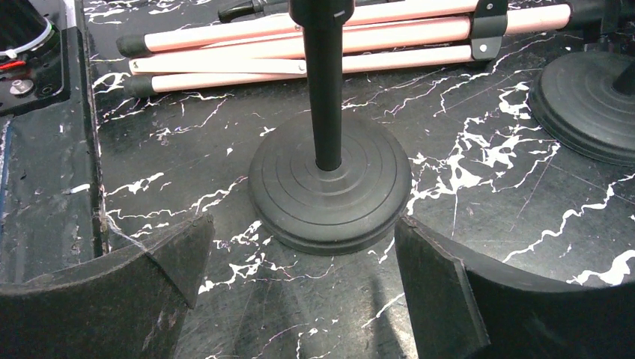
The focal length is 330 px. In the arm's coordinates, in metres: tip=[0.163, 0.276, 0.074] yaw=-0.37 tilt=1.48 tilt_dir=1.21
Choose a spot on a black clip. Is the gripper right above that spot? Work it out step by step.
Black clip: at (488, 19)
Going straight down, the gripper lands at: (311, 267)
Gap right in the picture: about 0.147 m
Gap up in the picture: about 0.187 m
Picture right, in the arm's axes = (cos(yaw), sin(yaw)) = (cos(-0.37), sin(-0.37)) = (0.932, -0.362)
Picture up, in the arm's axes = (-sin(yaw), cos(yaw)) = (0.362, 0.932)
Move = gap right * picture right + gap up * picture up = 0.147 * (0.932, -0.362) + 0.187 * (0.362, 0.932) = (0.205, 0.121) m
Goal = tip + move = (0.163, 0.276) + (0.205, 0.121) = (0.368, 0.397) m
Length of the move = sqrt(0.205^2 + 0.121^2) = 0.238 m
Lined up (within 0.02 m)? 0.238 >= 0.02, so no
